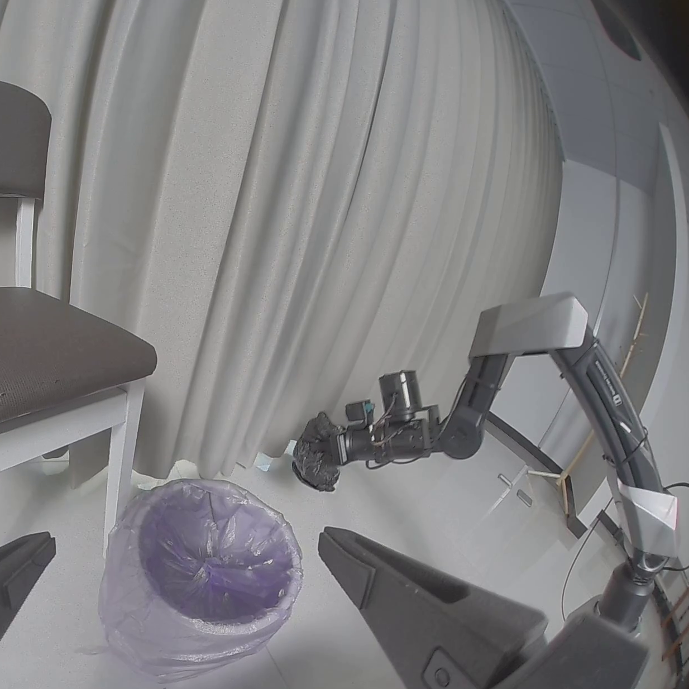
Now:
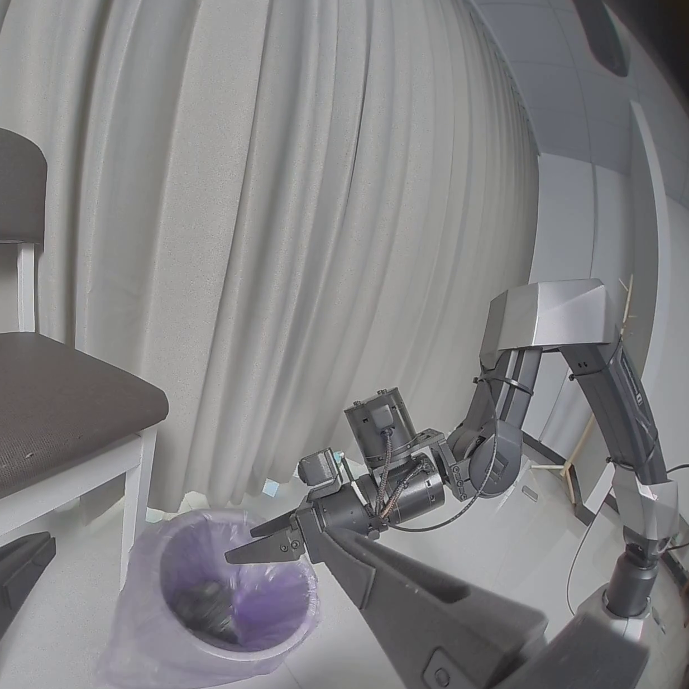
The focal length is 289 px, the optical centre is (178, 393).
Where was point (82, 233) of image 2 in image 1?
[82, 186]
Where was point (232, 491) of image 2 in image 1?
[223, 461]
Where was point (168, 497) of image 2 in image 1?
[158, 464]
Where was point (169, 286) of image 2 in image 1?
[170, 247]
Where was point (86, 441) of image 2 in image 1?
[65, 386]
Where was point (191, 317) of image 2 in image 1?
[190, 279]
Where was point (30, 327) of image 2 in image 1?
[27, 283]
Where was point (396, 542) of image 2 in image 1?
[389, 537]
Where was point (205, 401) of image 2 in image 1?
[202, 369]
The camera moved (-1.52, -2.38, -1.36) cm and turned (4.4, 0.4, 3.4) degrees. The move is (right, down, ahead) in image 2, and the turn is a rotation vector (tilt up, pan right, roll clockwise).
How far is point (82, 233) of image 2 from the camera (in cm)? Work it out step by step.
In image 1: (82, 186)
Lens distortion: too large to triangulate
Depth by eye ≈ 38.6 cm
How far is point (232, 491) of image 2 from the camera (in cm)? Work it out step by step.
In image 1: (223, 461)
Lens distortion: small
Without the rotation = (223, 461) rotated by (-4.4, -0.4, -3.4) degrees = (227, 482)
Shift in y = 482 − 491 = -9 px, too small to triangulate
Depth by eye ≈ 72.8 cm
